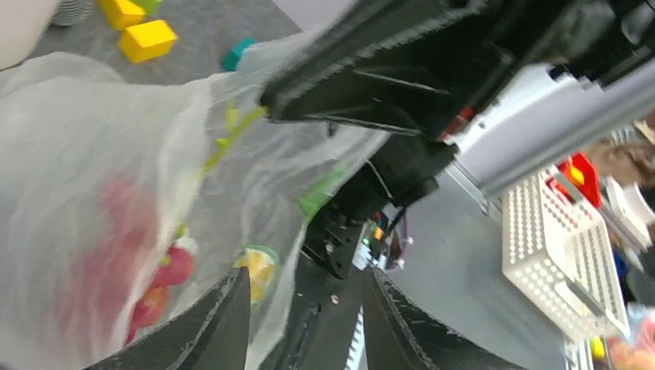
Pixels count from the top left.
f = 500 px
Report the point-to-point distance between pixel (534,276) and pixel (519,133).
1: 0.117 m 2: 0.230 m
2
Report the point-to-point distance between pixel (69,105) and pixel (502,255).
1: 1.009 m 2: 0.703 m
2
Report the point-to-point distance between pixel (109,1) and pixel (329,224).
1: 0.315 m 2: 0.574 m
1
